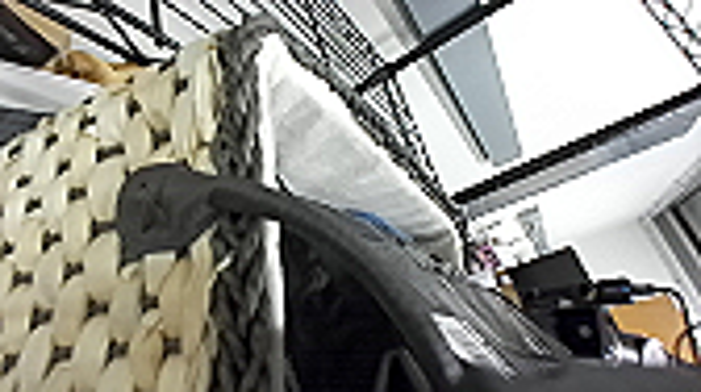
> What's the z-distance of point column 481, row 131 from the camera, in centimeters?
About 114 centimeters.
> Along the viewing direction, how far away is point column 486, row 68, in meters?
Estimated at 0.88 meters.
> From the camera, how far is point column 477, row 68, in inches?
The depth is 34 inches.
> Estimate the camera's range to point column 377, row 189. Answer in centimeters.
Maybe 30 centimeters.
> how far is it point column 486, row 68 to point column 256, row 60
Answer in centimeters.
The distance is about 88 centimeters.
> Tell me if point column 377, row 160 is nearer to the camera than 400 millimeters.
yes
